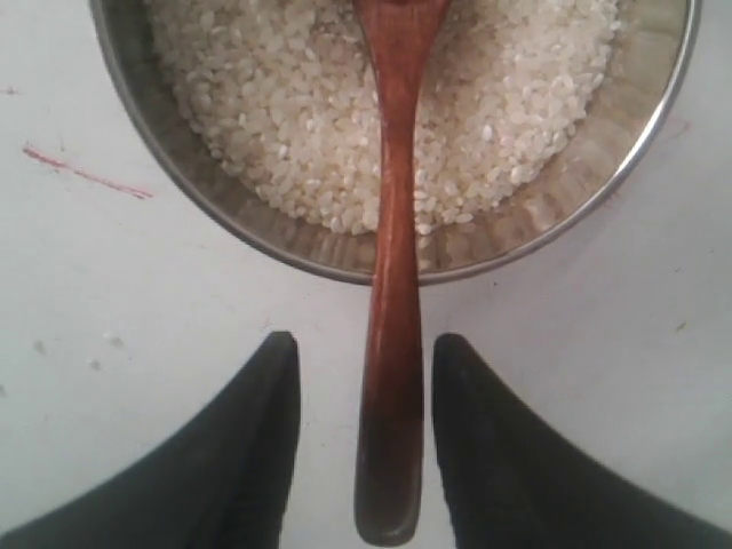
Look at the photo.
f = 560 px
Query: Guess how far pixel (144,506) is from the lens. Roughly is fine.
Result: 6 centimeters
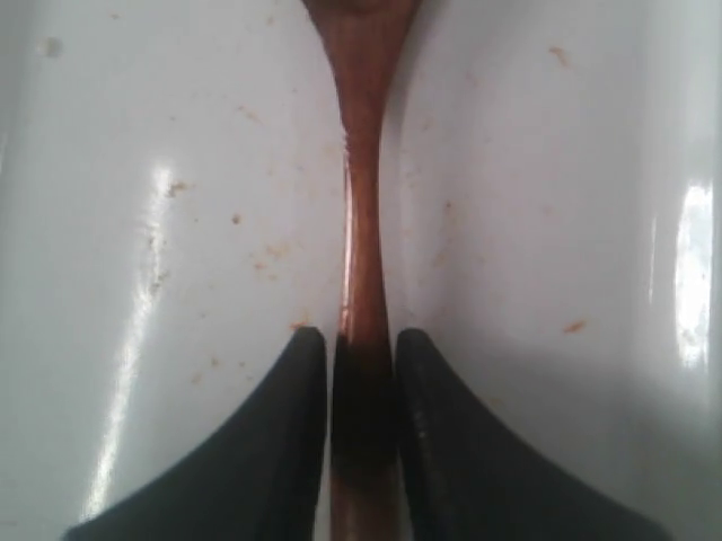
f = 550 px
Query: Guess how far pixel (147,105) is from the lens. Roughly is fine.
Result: 14 centimeters
